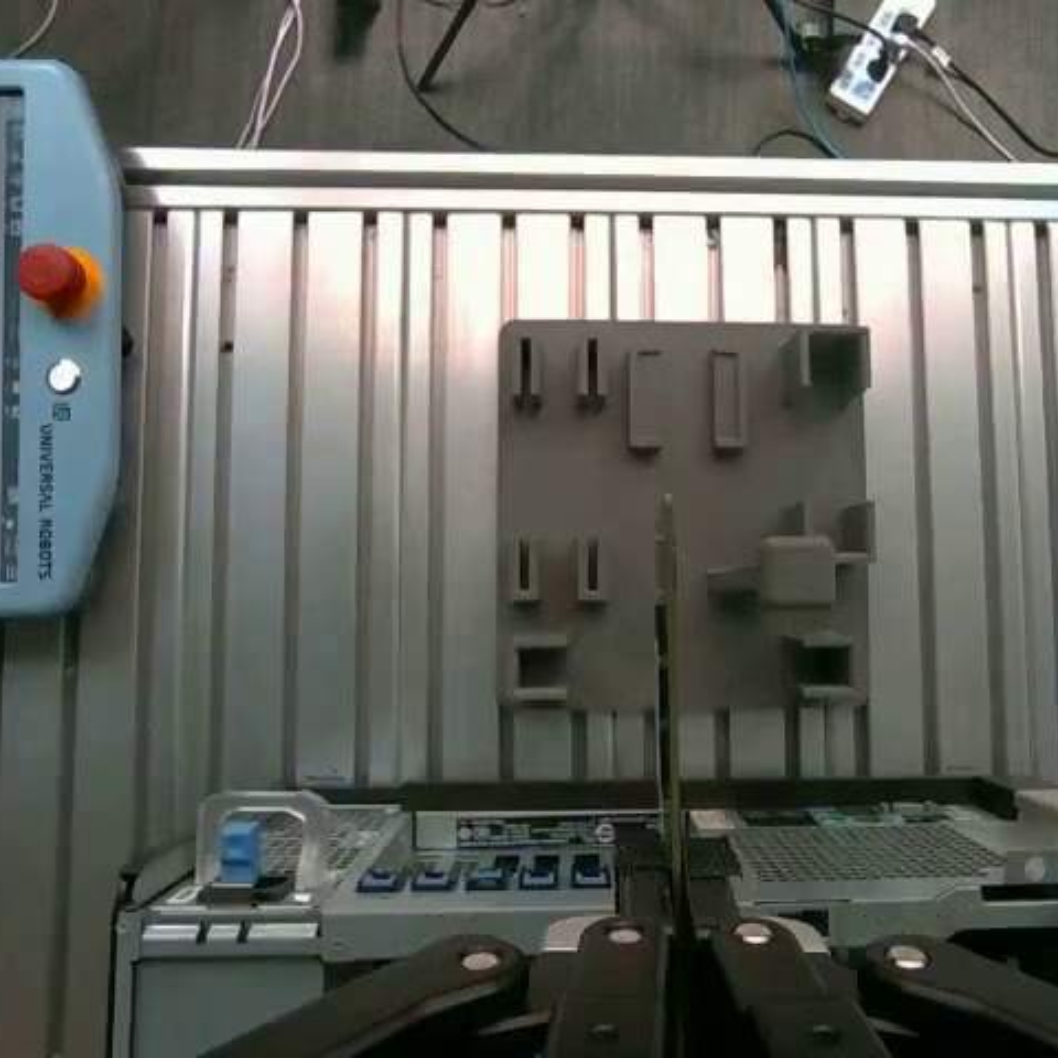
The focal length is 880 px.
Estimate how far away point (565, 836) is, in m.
0.458
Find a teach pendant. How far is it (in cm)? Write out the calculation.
Position in the image: (3, 331)
Endpoints: (18, 62), (18, 616)
Apparent size = 616 - 62 = 554 px
Real size ≈ 29.0 cm
Depth = focal length × real size / apparent size = 880 × 29.0 / 554 = 46.1 cm
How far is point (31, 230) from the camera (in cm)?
45.0
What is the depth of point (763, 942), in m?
0.115
